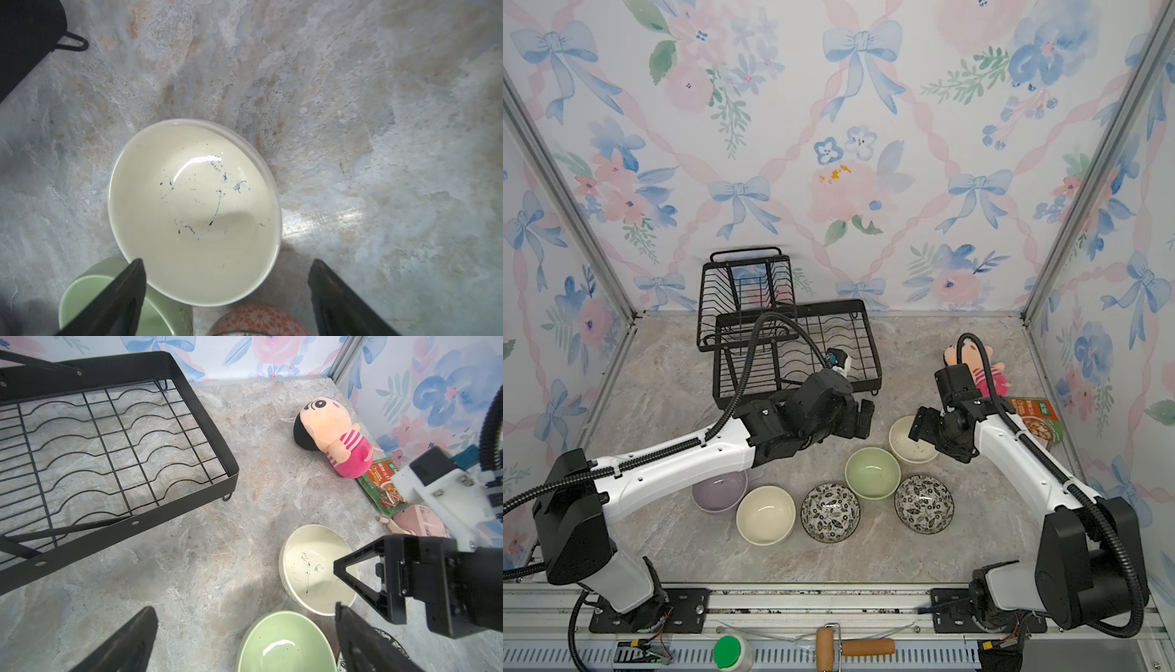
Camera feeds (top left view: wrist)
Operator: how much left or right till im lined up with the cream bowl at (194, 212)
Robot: From here, 3.3 centimetres to the left.
